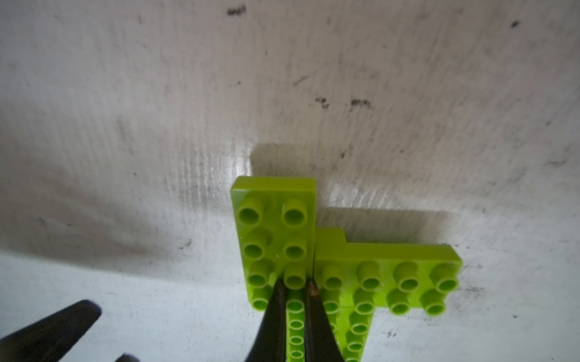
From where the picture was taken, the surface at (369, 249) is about 9.2 cm away.
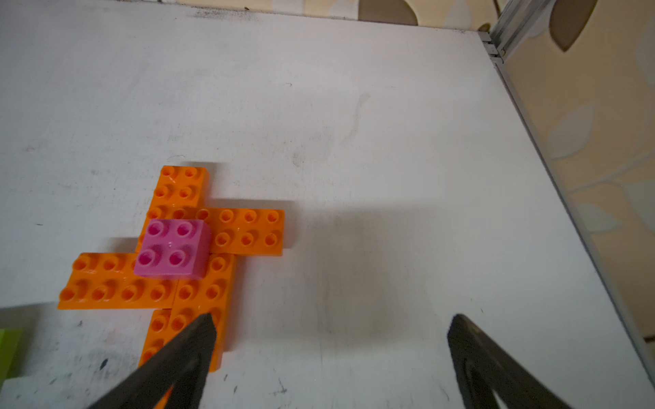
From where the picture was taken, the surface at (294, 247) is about 19.1 cm away.
